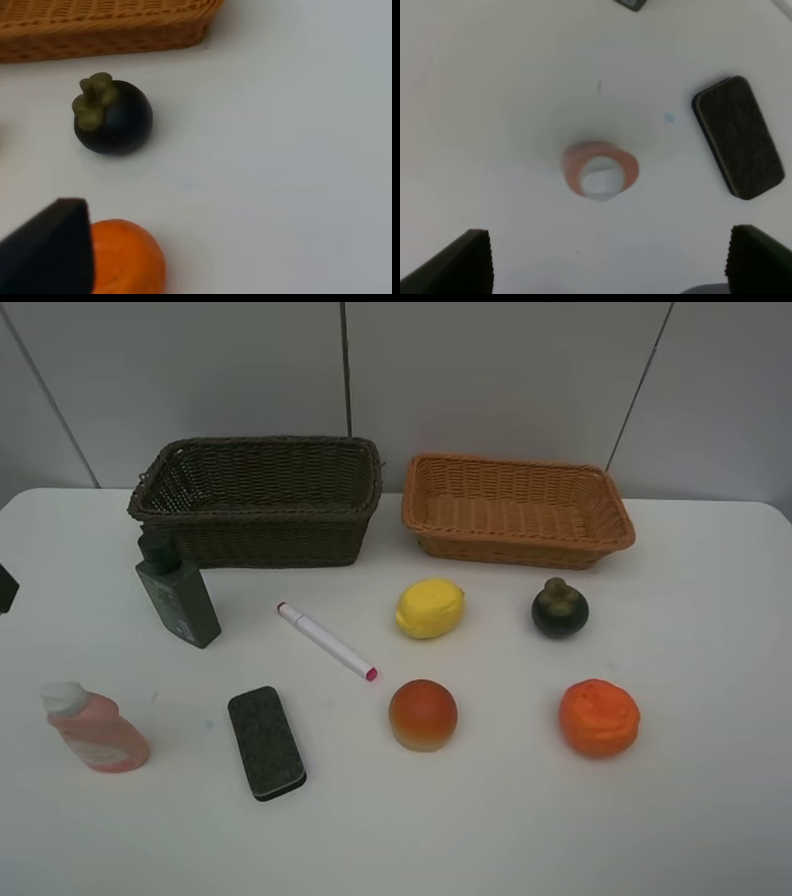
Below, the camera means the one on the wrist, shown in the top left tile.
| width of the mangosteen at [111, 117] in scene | 6.6 centimeters |
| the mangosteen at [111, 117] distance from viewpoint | 44.2 centimeters |
